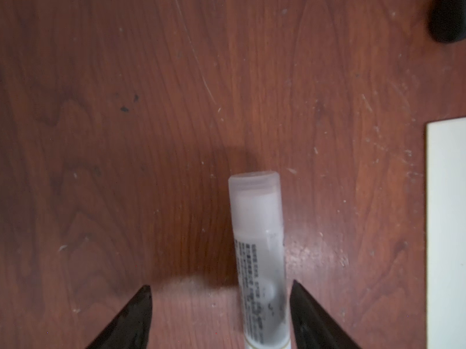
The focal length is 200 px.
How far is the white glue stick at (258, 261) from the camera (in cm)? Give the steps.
Actual size: about 2.3 cm
Edge pixels: (236, 263), (284, 259)
Size in the image = sqrt((284 - 236)^2 + (263 - 259)^2) = 48 px
Distance from the camera = focal length * actual size / size in the image = 200 * 2.3 / 48 = 9.6 cm
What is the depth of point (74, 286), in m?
0.113
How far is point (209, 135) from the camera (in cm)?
10.8
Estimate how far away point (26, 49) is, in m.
0.099
